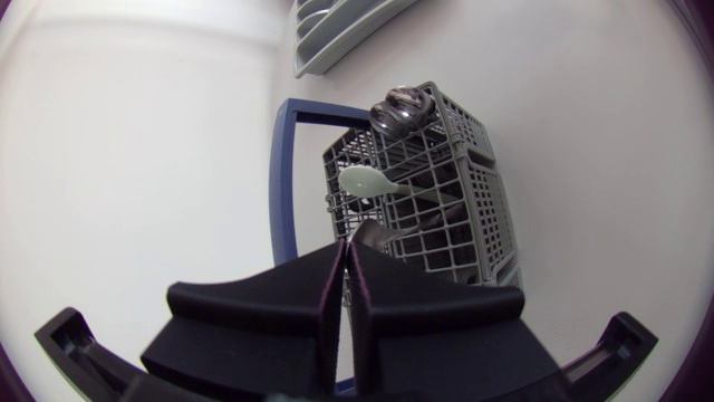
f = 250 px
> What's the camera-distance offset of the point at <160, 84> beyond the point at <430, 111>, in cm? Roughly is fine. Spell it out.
Thirty-four centimetres.
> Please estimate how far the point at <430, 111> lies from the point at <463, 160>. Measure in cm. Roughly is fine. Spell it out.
Five centimetres.
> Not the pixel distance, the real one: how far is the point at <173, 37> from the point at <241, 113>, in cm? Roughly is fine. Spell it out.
Thirty-seven centimetres.
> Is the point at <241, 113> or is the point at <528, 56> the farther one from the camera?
The point at <241, 113>.
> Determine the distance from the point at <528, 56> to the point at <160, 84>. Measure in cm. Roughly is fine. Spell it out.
Seventy-nine centimetres.
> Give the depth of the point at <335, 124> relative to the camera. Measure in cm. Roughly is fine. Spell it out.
Twenty centimetres.
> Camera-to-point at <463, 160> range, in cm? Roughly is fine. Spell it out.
Sixteen centimetres.
